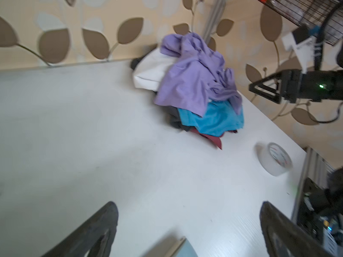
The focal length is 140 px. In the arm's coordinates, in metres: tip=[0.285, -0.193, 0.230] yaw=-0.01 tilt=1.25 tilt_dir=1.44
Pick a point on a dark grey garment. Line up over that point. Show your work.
Dark grey garment: pixel (173, 116)
Spot straight below the gripper: (143, 250)
Gap right in the picture ≈ 0.019 m
Gap up in the picture ≈ 0.277 m
Picture right, in the arm's axes = (cos(yaw), sin(yaw)) = (cos(-0.01), sin(-0.01)) = (1.000, -0.010)
Picture up, in the arm's axes = (-sin(yaw), cos(yaw)) = (0.010, 1.000)
Move = gap right × picture right + gap up × picture up = 0.019 × (1.000, -0.010) + 0.277 × (0.010, 1.000) = (0.022, 0.277) m
Goal = tip + move = (0.285, -0.193) + (0.022, 0.277) = (0.307, 0.084) m
Length of the move = √(0.022² + 0.277²) = 0.278 m
Lined up to begin with (within 0.02 m)? 0.278 ≥ 0.02, so no
